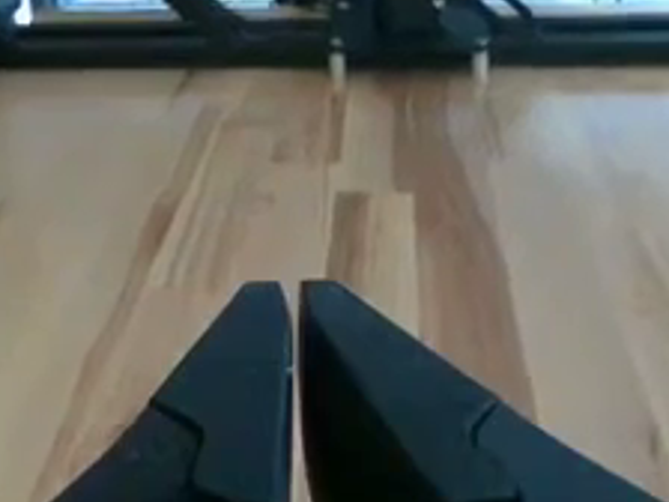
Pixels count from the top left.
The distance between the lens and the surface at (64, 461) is 14.5 inches.
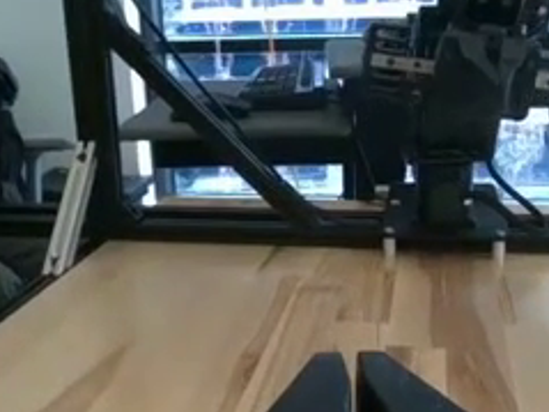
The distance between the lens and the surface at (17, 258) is 33.1 inches.
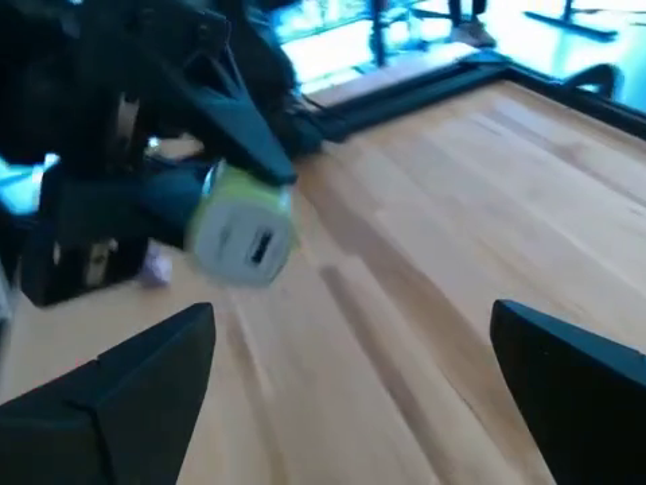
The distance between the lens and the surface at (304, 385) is 13.7 inches.
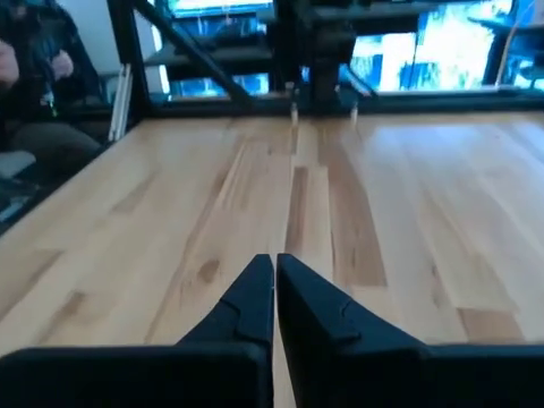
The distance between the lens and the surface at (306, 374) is 3.0 inches.
